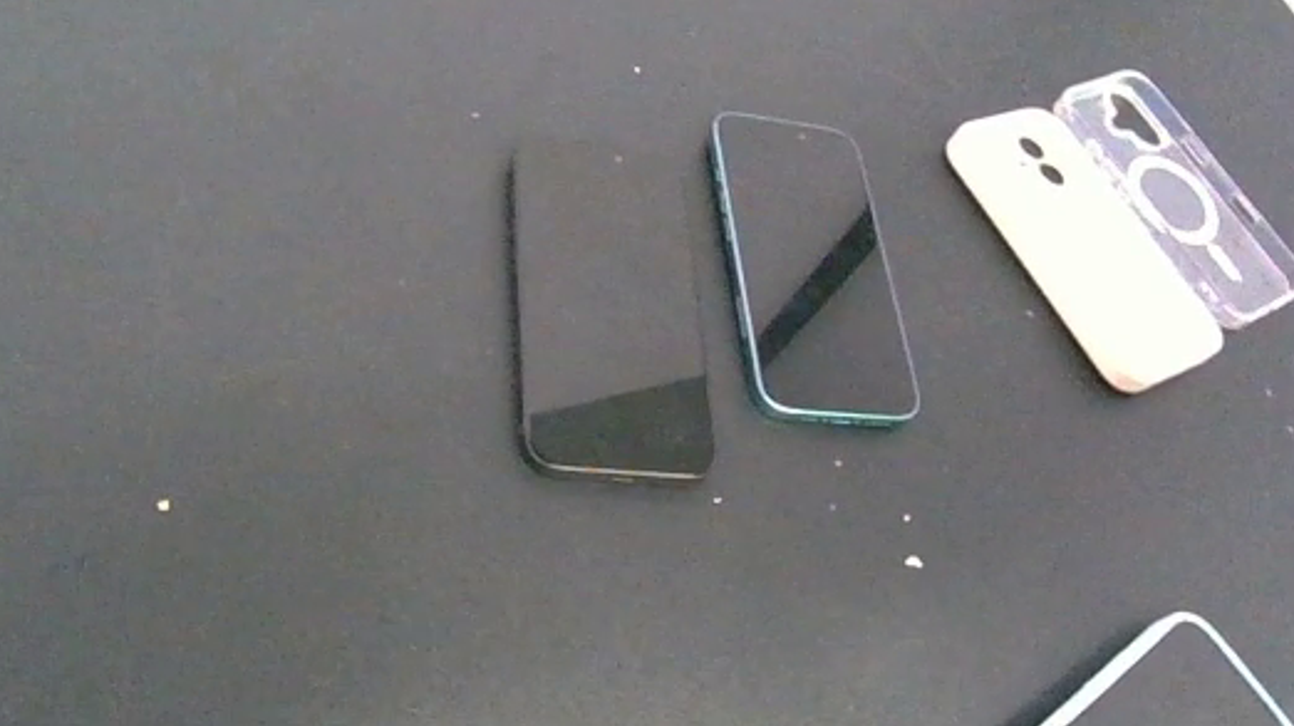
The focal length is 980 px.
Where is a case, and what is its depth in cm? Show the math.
Pixel: (1228, 251)
Edge pixels: (1091, 80), (1273, 309)
Apparent size = sqrt((1273 - 1091)**2 + (309 - 80)**2) = 293 px
Real size ~ 15.6 cm
Depth = focal length * real size / apparent size = 980 * 15.6 / 293 = 52.2 cm
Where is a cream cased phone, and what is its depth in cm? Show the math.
Pixel: (1146, 330)
Edge pixels: (987, 119), (1177, 372)
Apparent size = sqrt((1177 - 987)**2 + (372 - 119)**2) = 316 px
Real size ~ 15.4 cm
Depth = focal length * real size / apparent size = 980 * 15.4 / 316 = 47.8 cm
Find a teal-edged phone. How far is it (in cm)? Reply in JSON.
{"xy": [826, 350], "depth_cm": 38.1}
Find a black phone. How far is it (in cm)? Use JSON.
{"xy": [611, 355], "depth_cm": 35.1}
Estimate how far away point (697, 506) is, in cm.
34.1
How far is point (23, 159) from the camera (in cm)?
32.0
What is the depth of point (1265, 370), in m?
0.47
